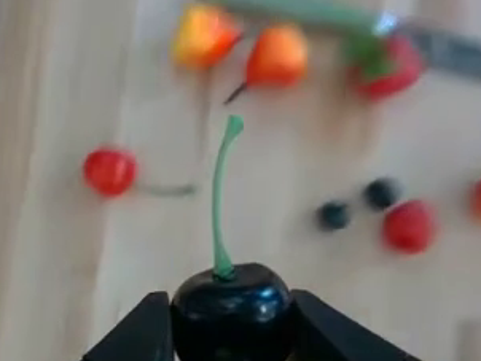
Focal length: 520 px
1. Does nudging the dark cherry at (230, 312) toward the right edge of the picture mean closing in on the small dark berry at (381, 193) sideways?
yes
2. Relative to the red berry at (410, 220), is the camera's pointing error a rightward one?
no
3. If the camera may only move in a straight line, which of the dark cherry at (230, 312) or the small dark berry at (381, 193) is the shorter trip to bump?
the dark cherry
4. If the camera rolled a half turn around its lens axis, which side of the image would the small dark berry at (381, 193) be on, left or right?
left
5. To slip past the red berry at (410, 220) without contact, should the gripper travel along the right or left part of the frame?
left
